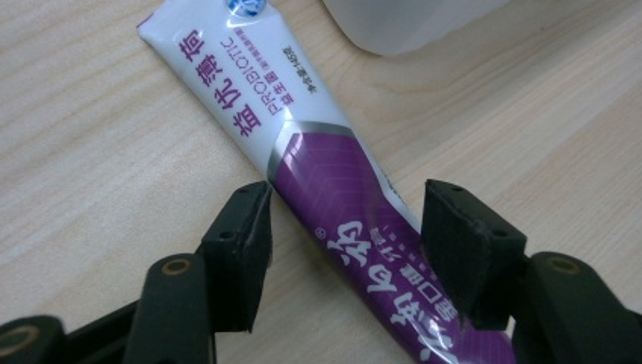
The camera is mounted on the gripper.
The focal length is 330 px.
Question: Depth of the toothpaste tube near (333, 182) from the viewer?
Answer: 10.5 cm

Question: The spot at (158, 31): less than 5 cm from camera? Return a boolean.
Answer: false

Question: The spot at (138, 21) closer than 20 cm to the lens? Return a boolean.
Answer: true

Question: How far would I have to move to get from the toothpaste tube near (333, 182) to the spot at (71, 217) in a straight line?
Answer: 8.4 cm

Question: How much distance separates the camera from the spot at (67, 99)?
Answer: 10.7 cm

